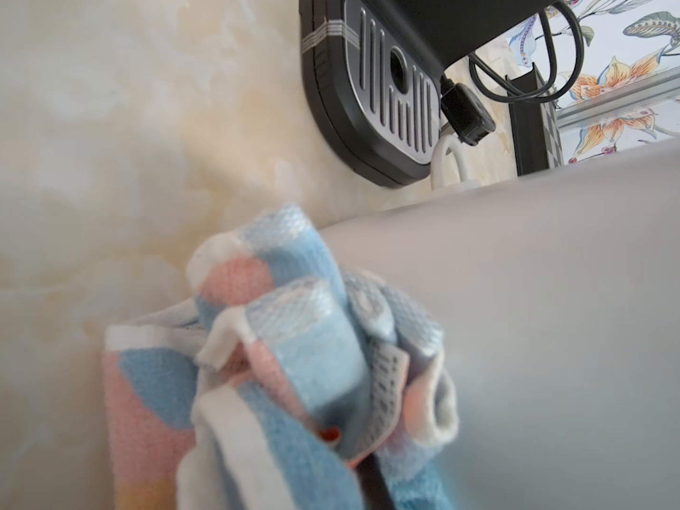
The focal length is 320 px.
The camera sees the point at (x=263, y=4) at a depth of 15.0 centimetres.
Checking the point at (x=276, y=66) against the point at (x=13, y=252), the farther from the camera turns out to be the point at (x=276, y=66).
The extra depth of the point at (x=675, y=25) over the point at (x=537, y=119) is 7.7 centimetres.
